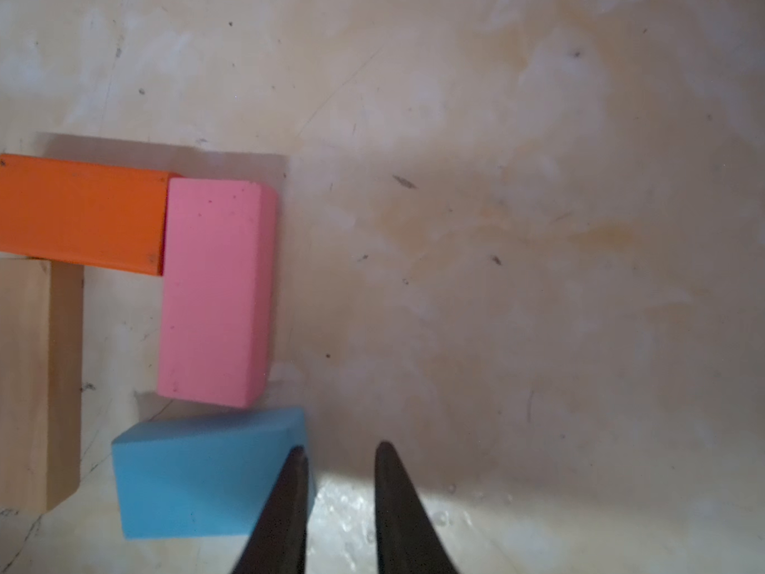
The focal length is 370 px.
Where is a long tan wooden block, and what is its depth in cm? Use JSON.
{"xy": [30, 383], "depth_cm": 11.9}
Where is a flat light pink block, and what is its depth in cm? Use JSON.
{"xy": [214, 293], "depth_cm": 10.8}
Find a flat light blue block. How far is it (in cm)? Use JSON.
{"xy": [195, 480], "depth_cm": 11.0}
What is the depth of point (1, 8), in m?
0.14
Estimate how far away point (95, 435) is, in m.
0.13
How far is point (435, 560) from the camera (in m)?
0.06
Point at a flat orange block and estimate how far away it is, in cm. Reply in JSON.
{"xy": [79, 214], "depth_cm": 11.5}
